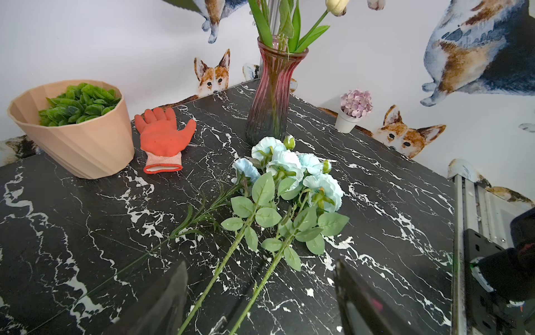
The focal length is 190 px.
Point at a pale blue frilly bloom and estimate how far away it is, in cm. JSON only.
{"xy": [285, 162], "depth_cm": 34.3}
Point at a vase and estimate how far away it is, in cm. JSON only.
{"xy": [268, 114], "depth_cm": 40.3}
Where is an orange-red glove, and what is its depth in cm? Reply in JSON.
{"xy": [164, 141], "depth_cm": 40.0}
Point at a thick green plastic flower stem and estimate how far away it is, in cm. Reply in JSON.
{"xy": [290, 239], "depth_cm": 29.4}
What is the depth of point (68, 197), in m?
0.309
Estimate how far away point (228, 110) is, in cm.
55.7
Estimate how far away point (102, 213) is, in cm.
30.1
